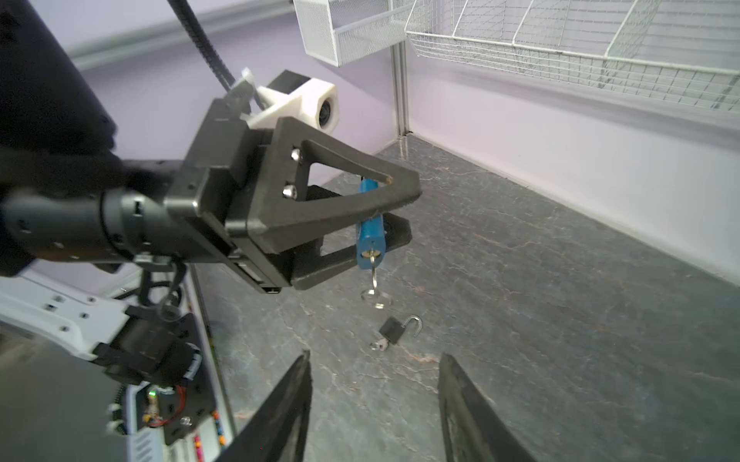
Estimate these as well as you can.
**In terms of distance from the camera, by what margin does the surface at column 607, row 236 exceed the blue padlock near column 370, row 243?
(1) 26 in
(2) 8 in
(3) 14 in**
3

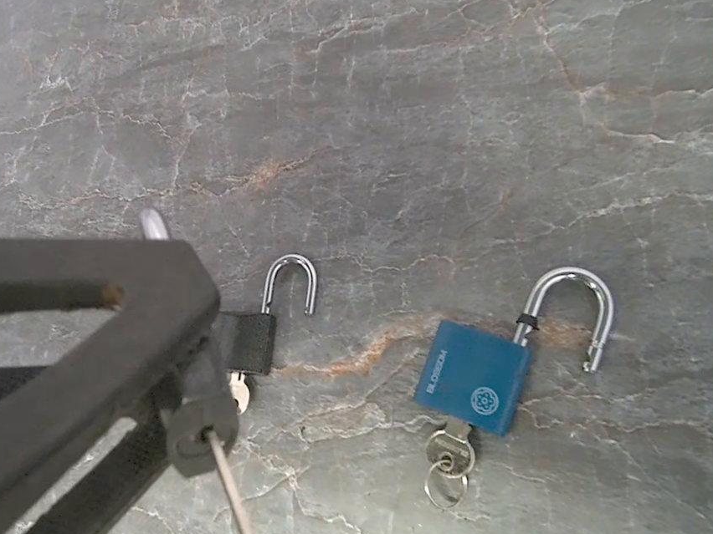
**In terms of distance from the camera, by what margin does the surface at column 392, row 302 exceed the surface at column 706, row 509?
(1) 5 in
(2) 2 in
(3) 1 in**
2

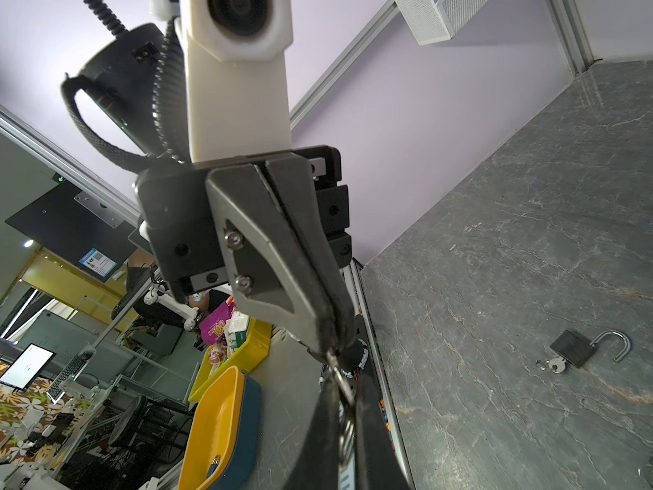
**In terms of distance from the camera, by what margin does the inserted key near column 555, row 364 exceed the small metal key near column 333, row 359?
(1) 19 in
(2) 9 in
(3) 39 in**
2

